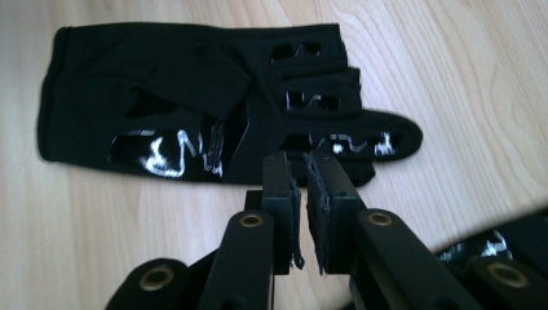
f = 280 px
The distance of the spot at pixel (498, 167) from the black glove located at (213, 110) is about 7 in.
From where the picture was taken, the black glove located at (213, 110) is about 6 in away.
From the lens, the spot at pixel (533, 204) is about 6 in away.
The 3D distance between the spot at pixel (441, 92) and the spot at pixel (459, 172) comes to 2 in.
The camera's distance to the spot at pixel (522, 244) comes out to 6 in.
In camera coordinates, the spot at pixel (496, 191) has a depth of 6 in.
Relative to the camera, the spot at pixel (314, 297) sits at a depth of 6 in.
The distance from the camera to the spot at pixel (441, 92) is 7 in.
